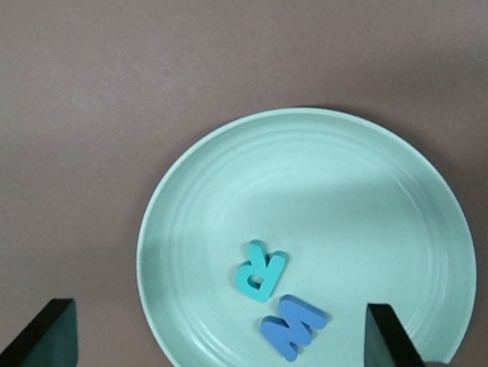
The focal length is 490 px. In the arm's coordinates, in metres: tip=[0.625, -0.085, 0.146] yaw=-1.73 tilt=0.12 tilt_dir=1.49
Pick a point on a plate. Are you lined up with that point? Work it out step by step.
Plate: pixel (320, 186)
Where the gripper would land: (264, 218)
Gap right in the image: about 0.035 m
Gap up in the image: about 0.021 m
Image right, in the arm's axes = (cos(yaw), sin(yaw)) = (cos(-1.73), sin(-1.73)) = (-0.159, -0.987)
Image up, in the arm's axes = (-sin(yaw), cos(yaw)) = (0.987, -0.159)
Move = gap right * image right + gap up * image up = 0.035 * (-0.159, -0.987) + 0.021 * (0.987, -0.159) = (0.015, -0.038) m
New position = tip + move = (0.625, -0.085) + (0.015, -0.038) = (0.640, -0.123) m
Distance to move = sqrt(0.015^2 + (-0.038)^2) = 0.041 m
Lined up (within 0.02 m)? 0.041 >= 0.02, so no
